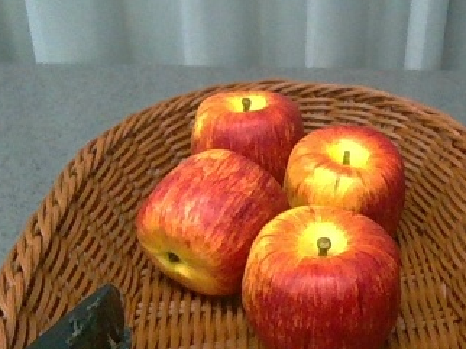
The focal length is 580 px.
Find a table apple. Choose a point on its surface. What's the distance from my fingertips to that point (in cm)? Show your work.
Where the fingertips would meet: at (361, 274), depth ≈ 10.2 cm
Table apple: at (203, 215), depth ≈ 26.4 cm
Ahead = object depth - fingertip depth = 26.4 - 10.2 = 16.2 cm
Right of the fingertips ≈ -5.6 cm
Down from the fingertips ≈ 0.2 cm
Straight-line distance = √(ahead² + right² + down²) = √(16.2² + (-5.6)² + 0.2²) = 17.1 cm
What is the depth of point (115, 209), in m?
0.323
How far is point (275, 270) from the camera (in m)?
0.233
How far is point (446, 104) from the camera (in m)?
0.561
